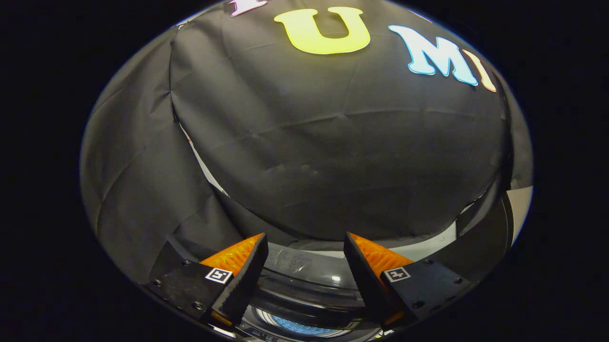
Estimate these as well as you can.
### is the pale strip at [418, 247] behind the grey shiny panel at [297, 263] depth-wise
yep

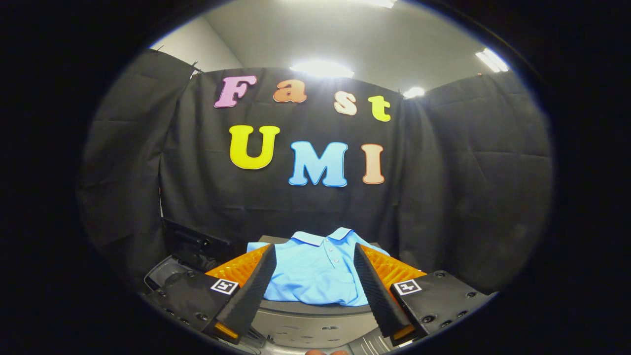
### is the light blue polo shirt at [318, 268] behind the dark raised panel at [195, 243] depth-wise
nope

